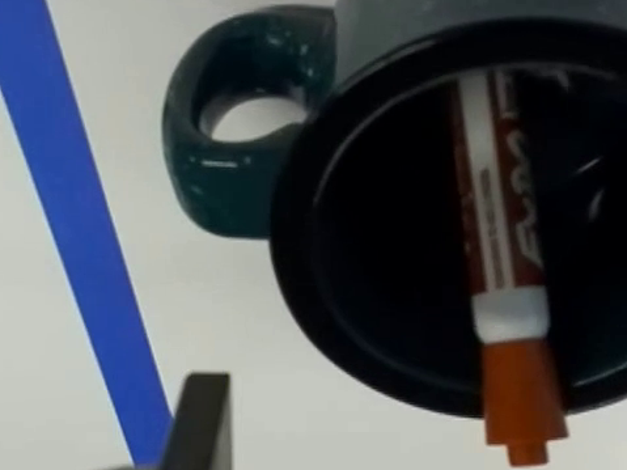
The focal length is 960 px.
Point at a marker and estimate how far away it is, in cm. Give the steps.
Pixel: (525, 424)
Endpoints: (469, 274), (543, 263)
Apparent span = √((543 - 469)² + (274 - 263)²) = 75 px
Actual span ≈ 1.7 cm
Depth = focal length · actual span / apparent span = 960 · 1.7 / 75 = 21.8 cm
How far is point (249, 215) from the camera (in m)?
0.214
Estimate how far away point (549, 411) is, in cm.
21.4
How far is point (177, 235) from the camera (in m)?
0.328
